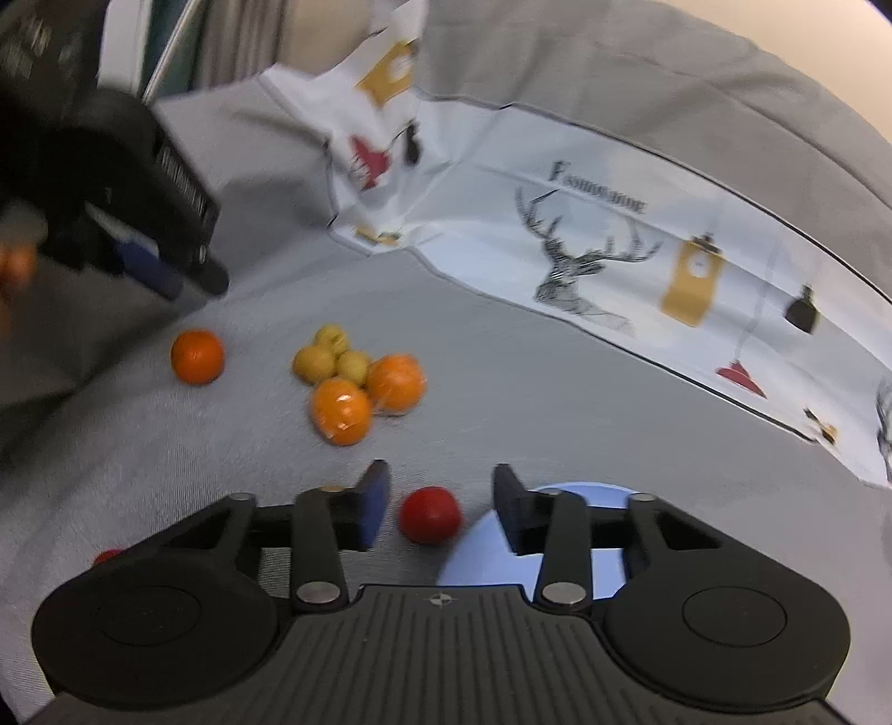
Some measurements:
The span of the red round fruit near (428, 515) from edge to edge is 0.032 m.
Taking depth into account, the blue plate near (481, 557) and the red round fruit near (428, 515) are 0.035 m apart.
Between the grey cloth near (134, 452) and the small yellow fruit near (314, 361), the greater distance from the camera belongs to the small yellow fruit.
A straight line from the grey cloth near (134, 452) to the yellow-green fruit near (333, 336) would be 0.162 m long.
